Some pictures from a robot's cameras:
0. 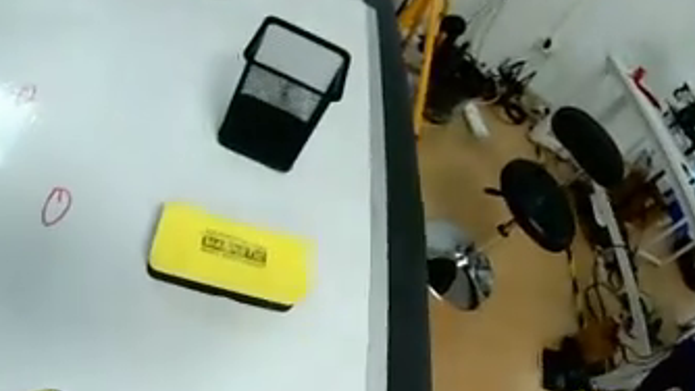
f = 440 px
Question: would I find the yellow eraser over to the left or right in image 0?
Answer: left

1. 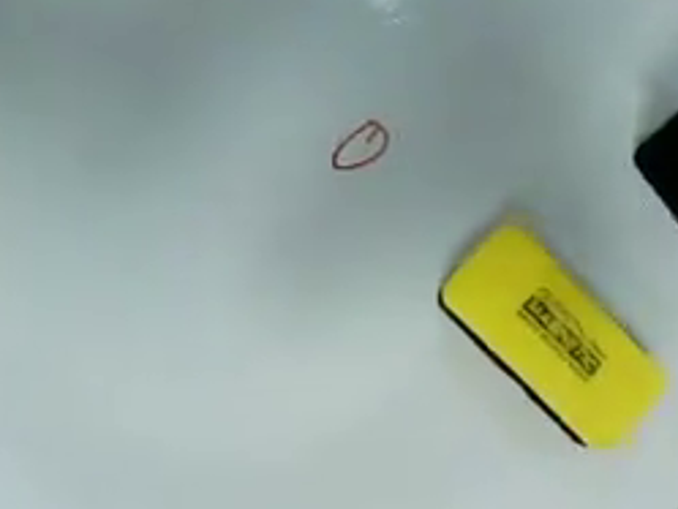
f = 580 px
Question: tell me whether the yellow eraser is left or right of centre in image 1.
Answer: right

